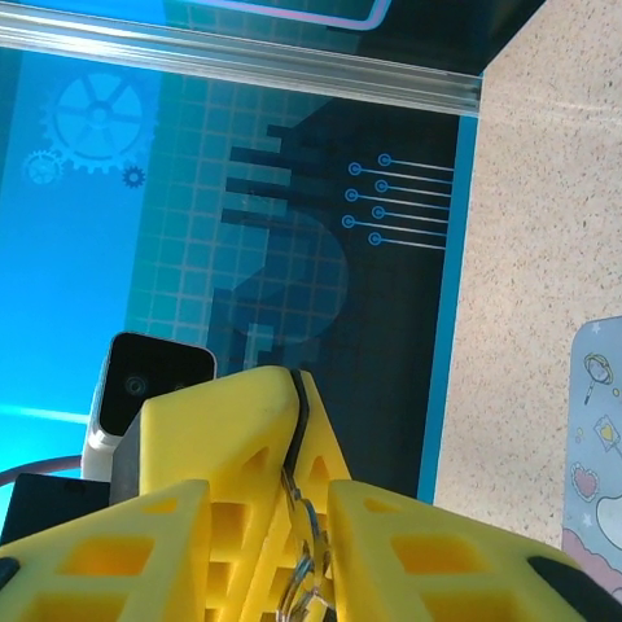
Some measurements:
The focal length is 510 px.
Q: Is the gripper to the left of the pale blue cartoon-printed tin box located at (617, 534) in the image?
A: Yes.
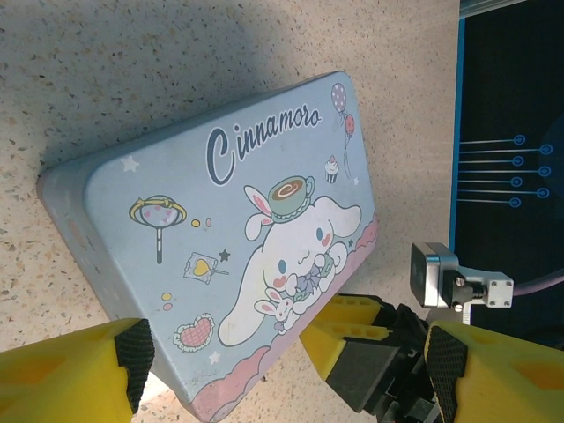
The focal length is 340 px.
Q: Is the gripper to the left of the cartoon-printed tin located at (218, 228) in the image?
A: No.
